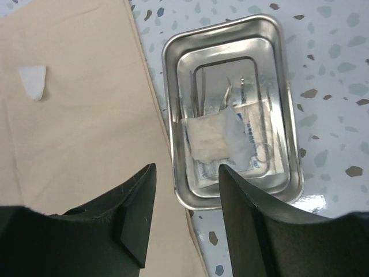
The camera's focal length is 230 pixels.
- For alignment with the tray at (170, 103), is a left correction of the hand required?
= yes
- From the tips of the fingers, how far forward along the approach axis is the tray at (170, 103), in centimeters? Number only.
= 16.5
